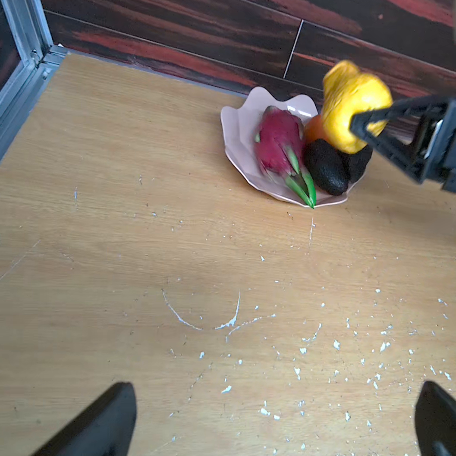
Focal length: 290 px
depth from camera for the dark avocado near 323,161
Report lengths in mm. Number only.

425

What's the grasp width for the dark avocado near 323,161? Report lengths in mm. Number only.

50

